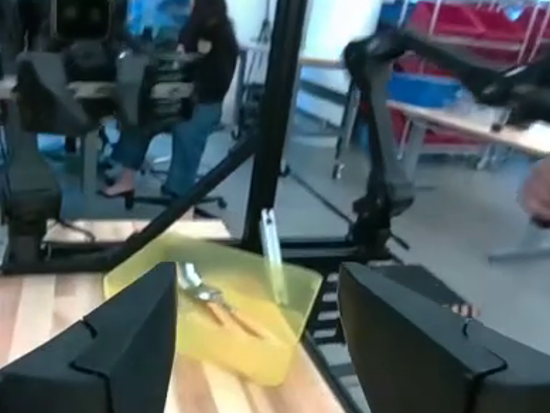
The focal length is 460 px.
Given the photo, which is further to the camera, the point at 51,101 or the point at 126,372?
the point at 51,101

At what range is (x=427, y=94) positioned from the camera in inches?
144.29

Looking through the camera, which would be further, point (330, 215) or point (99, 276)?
point (330, 215)

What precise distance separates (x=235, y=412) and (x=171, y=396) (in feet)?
0.234

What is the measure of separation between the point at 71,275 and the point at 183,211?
195mm

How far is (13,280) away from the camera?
623 mm

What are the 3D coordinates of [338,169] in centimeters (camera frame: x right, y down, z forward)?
(56.4, -34.4, 429.1)

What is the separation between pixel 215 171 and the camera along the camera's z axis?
70.5cm

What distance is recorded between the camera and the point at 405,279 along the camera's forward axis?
2.642 m

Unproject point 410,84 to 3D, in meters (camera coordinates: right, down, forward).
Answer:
(1.041, -0.955, 3.714)

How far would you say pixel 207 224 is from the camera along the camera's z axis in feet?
2.970

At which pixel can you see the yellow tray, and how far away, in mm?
(212,297), 659 mm

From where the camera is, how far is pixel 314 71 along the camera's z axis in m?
4.246

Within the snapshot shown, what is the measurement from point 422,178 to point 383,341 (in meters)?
4.843

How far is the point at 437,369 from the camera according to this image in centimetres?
7.0

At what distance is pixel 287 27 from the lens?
26.13 inches

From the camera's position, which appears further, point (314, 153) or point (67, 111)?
point (314, 153)

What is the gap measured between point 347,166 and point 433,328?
438.8 cm
